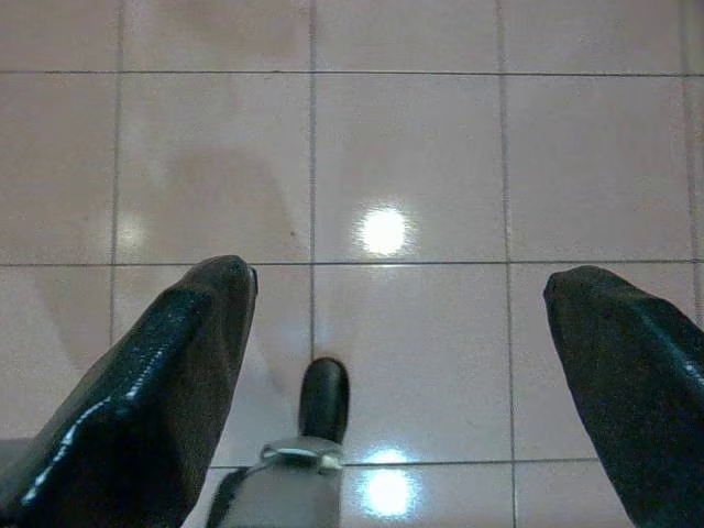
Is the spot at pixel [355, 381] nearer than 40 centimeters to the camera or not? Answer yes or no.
No
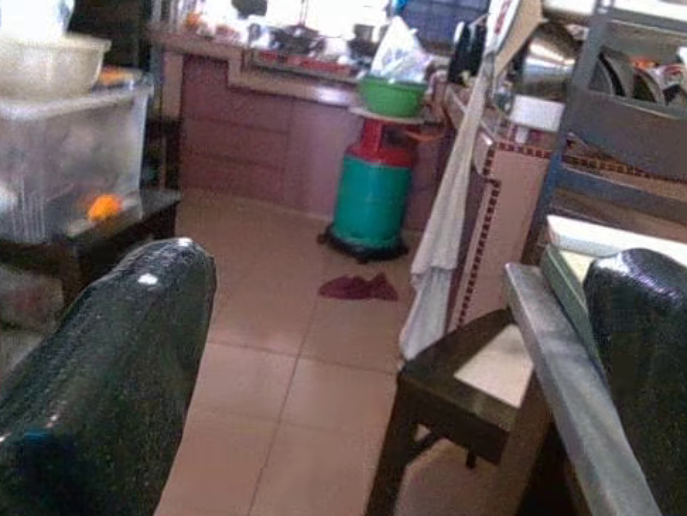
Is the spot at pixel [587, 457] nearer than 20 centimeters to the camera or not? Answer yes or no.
No
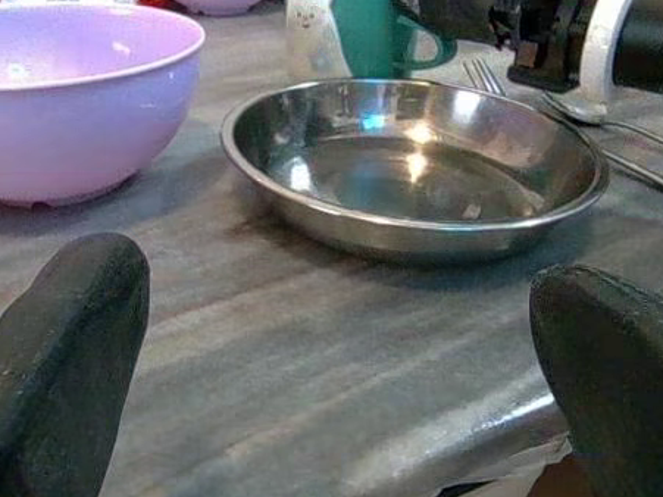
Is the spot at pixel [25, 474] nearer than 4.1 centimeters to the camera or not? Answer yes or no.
No
